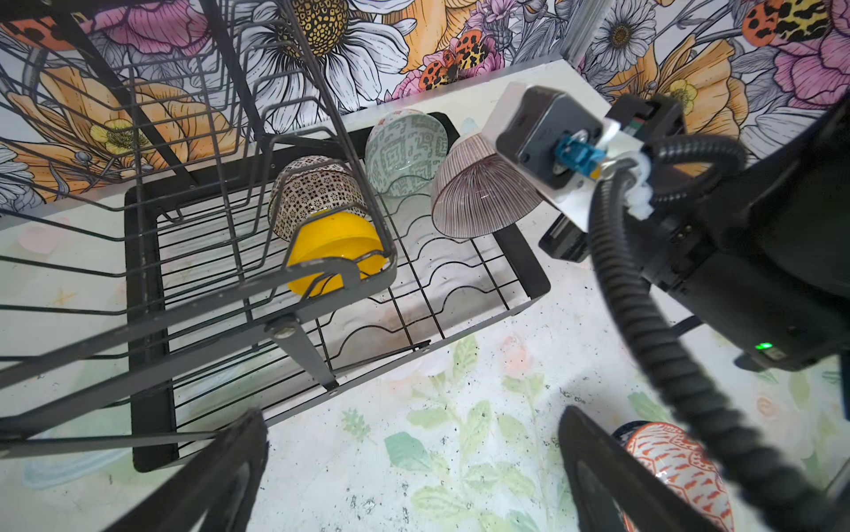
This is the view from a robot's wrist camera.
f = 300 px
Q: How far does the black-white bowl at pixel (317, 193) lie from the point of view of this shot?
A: around 12.5 inches
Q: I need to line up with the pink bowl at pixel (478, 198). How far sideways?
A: right 2.8 inches
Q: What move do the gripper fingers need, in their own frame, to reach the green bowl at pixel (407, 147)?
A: left 0.1 inches, up 1.0 inches and forward 15.6 inches
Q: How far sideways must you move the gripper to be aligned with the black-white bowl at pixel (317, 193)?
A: left 3.9 inches
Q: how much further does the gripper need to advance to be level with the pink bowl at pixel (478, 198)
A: around 9.5 inches
